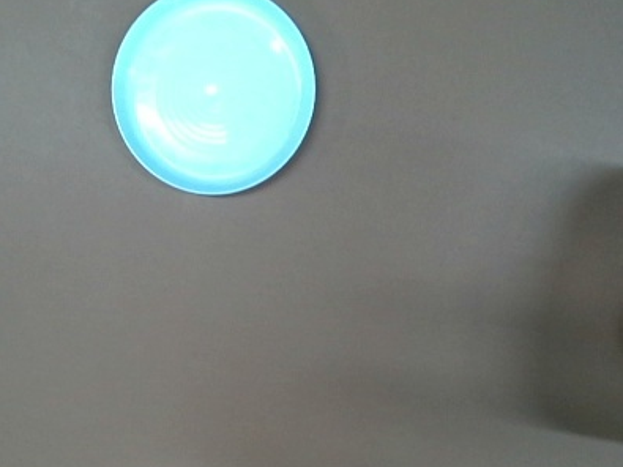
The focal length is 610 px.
1. What is the depth value of the blue plate at 212,90, in centimetres? Tell me briefly.
Around 56.8 cm.
2. What's the range from the camera to pixel 229,153, in centimetres? Tell me briefly.
It's roughly 57.2 cm from the lens.
3. From the camera, how far is pixel 212,276, in centimetres? Tell me briefly.
Close to 58.5 cm.
4. Quick check: how far is the blue plate at 212,90 from pixel 149,242, in centimetres? Tell me briefly.
About 15.4 cm, straight-line.
5. From where this photo was taken, how far away is pixel 134,89, in centimetres? Tell me briefly.
56.2 cm.
6. Next, the distance between pixel 212,276 and pixel 229,153. Report lengths in centimetres. Tell me briefly.
roughly 11.8 cm
7. What distance separates pixel 305,429 from pixel 598,182, in centimetres? Tell me briefly.
About 36.0 cm.
8. Report the depth value at pixel 305,429. Report lengths in centimetres. Tell me briefly.
59.6 cm from the camera.
